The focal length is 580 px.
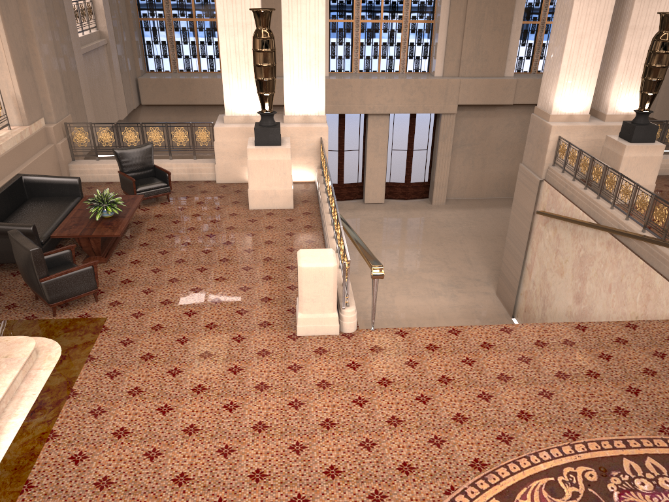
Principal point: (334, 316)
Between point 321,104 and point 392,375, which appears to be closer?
point 392,375

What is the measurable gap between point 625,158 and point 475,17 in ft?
27.7

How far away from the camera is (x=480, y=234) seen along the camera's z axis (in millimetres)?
15960

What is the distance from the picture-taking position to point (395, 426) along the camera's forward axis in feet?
15.9

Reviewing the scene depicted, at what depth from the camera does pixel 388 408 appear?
5.03m

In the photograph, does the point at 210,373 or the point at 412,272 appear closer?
the point at 210,373

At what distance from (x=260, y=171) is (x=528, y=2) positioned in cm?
1166

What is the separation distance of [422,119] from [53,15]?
10.2 metres

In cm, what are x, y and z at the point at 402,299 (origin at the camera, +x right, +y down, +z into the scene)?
(152, -40, 1279)

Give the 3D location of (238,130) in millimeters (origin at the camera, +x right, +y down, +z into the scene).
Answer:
(-1623, -3165, 9763)

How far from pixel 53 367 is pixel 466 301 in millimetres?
9210

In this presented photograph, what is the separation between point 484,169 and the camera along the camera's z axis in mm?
18023

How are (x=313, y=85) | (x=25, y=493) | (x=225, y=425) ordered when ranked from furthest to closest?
1. (x=313, y=85)
2. (x=225, y=425)
3. (x=25, y=493)

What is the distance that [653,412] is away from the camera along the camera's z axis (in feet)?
16.5

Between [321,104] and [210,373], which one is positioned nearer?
[210,373]

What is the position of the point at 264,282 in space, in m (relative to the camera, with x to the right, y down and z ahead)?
(-0.85, -0.42, 7.01)

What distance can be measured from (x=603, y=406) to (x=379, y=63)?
14.0 m

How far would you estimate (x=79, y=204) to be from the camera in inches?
314

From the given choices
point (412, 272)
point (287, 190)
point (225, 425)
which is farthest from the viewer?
point (412, 272)

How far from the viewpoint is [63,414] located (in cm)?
491

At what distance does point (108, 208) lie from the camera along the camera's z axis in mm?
7399

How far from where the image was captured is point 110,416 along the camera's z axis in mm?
4895

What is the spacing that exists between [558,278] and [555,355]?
4789 millimetres
